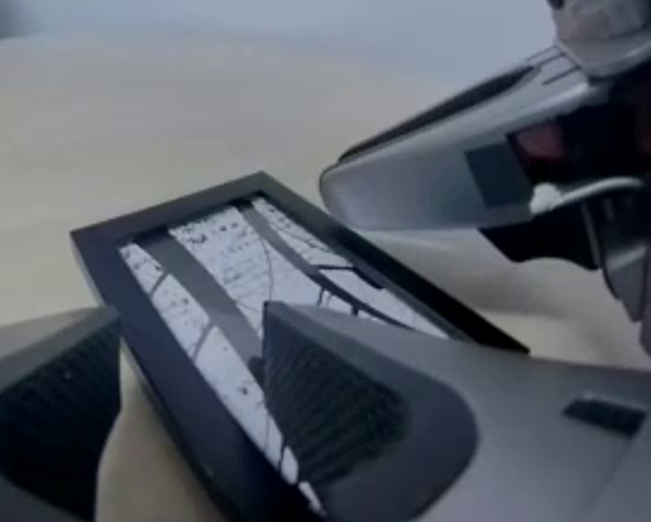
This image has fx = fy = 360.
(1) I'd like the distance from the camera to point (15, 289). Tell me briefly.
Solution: Point (15, 289) sits 5.3 in from the camera.
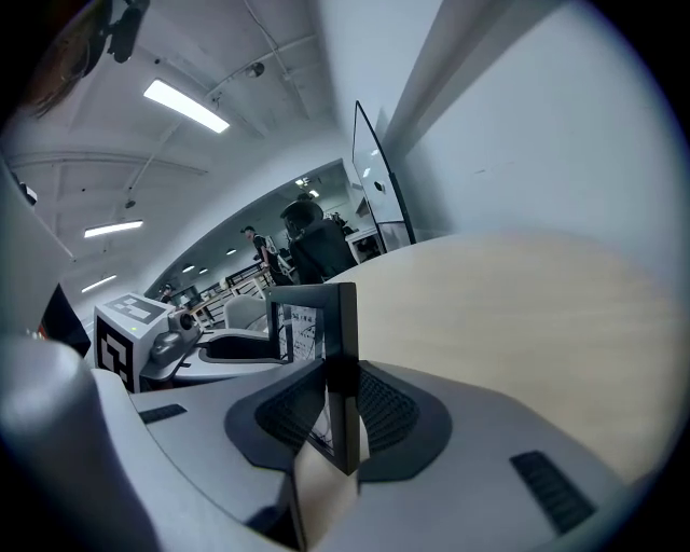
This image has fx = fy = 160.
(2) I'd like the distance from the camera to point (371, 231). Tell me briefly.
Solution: Point (371, 231) sits 102.0 in from the camera.
